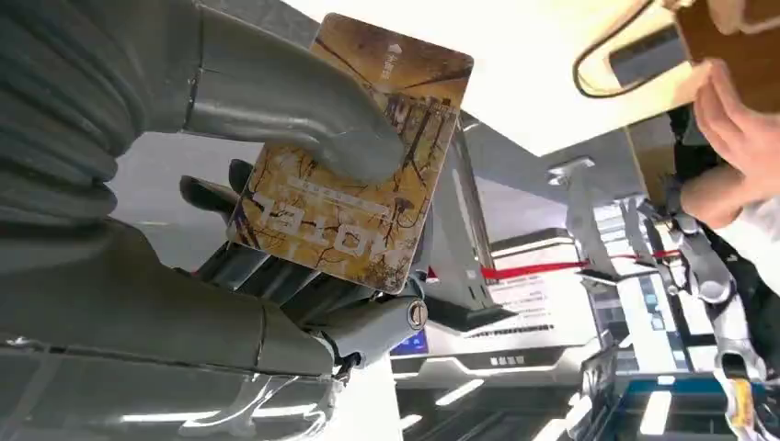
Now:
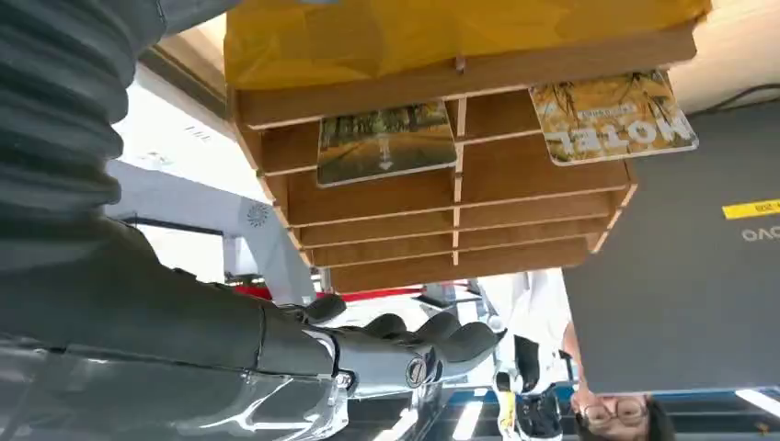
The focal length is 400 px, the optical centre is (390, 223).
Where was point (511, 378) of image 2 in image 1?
[747, 362]
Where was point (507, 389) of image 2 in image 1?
[741, 375]
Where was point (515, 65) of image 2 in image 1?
out of view
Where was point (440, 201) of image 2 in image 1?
out of view
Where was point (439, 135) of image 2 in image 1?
out of view
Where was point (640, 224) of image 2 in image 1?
out of view
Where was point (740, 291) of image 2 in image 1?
out of view
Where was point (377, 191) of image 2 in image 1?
out of view
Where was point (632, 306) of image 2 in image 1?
out of view
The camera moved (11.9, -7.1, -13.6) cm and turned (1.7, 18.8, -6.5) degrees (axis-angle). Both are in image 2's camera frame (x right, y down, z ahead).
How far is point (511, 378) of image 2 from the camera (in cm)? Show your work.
Match in image 1: (747, 362)
Lens distortion: small
Corrected for the turn = (747, 362) rotated by (-1.7, -18.8, 6.5) degrees = (548, 374)
Disparity in x = 548 - 511 = 37 px
Pixels from centre = 548 - 390 = 158 px
Depth = (focal length · move right - pixels from centre · move ahead) / disparity = (400 · 11.9 - 158 · (-13.6)) / 37 = (4760 - (-2148.8)) / 37 = 6908.8 / 37 = 186.7 cm
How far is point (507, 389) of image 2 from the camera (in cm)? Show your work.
Match in image 1: (741, 375)
Lens distortion: small
Corrected for the turn = (741, 375) rotated by (-1.7, -18.8, 6.5) degrees = (543, 385)
Disparity in x = 543 - 507 = 36 px
Pixels from centre = 543 - 390 = 153 px
Depth = (focal length · move right - pixels from centre · move ahead) / disparity = (400 · 11.9 - 153 · (-13.6)) / 36 = (4760 - (-2080.8)) / 36 = 6840.8 / 36 = 190.0 cm
